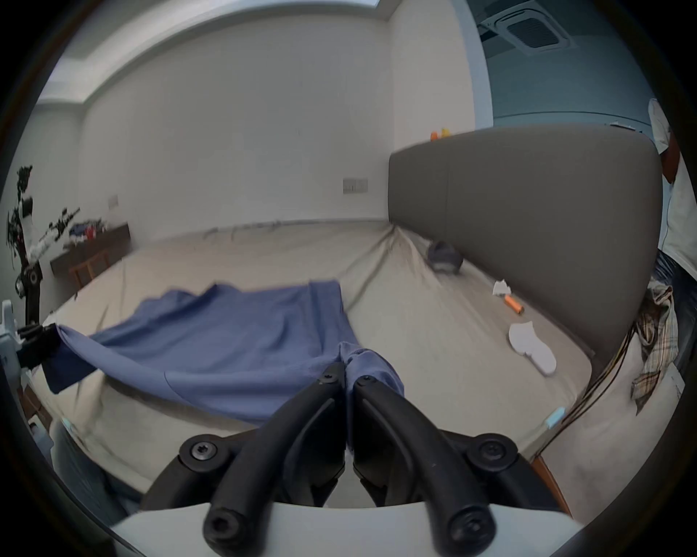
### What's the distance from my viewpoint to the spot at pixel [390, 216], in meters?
1.411 meters.

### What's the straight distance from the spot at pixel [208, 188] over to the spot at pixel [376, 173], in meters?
1.213 meters.

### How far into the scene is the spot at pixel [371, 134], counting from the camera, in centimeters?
121.0 centimeters.

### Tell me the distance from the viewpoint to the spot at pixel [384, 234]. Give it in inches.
40.9 inches.

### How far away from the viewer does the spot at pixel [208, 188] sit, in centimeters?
116.0 centimeters.

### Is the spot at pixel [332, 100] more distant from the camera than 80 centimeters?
Yes.

